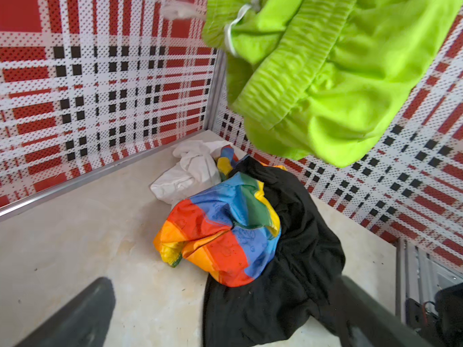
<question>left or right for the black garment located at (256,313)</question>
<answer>right</answer>
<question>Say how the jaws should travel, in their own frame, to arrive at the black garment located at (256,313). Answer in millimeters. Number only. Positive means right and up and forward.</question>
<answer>(66, -325, 187)</answer>
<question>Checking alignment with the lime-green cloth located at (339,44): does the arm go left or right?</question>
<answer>right</answer>
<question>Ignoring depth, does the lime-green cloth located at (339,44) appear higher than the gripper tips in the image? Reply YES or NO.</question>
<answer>YES</answer>
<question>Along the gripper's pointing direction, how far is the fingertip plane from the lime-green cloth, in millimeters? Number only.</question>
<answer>118</answer>
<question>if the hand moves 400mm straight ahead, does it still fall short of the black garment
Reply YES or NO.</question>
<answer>NO</answer>
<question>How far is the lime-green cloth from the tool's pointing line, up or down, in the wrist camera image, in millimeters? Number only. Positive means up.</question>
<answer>85</answer>
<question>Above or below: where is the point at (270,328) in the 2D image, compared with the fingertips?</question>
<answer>below</answer>
